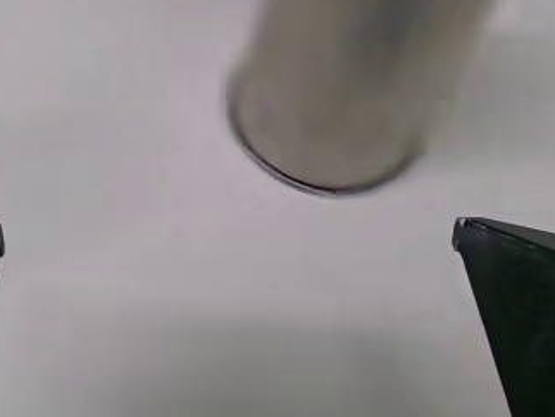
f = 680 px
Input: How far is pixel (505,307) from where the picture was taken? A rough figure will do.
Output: 4 in.
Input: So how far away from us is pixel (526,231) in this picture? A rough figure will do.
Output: 4 in.
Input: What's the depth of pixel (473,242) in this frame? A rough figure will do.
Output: 4 in.
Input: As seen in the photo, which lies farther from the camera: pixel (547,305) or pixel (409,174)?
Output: Pixel (409,174).
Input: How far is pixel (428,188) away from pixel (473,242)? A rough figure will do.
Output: 4 in.
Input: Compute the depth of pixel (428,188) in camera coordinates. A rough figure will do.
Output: 8 in.
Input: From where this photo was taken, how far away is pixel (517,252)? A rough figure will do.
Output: 4 in.
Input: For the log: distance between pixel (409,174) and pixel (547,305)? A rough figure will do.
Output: 5 in.
